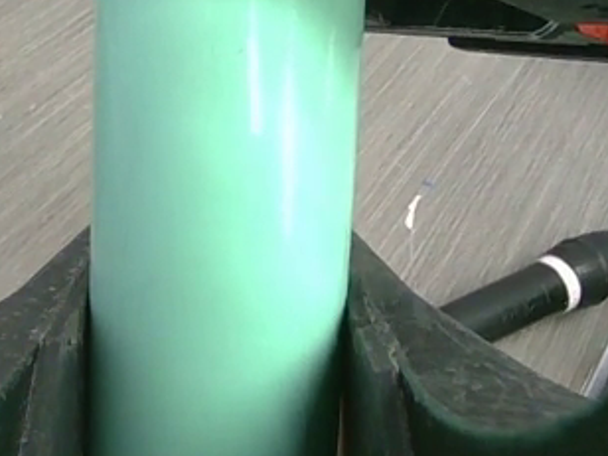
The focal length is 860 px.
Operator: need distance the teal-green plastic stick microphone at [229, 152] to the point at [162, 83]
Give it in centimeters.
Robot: 1.0 centimeters.
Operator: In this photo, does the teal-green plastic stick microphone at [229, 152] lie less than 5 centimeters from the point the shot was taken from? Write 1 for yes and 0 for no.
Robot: 0
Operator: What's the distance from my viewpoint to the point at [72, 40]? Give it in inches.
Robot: 21.2 inches.
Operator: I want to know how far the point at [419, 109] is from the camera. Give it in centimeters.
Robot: 62.8 centimeters.
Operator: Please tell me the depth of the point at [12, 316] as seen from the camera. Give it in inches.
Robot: 3.9 inches.
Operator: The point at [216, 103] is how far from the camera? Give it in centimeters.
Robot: 9.0 centimeters.
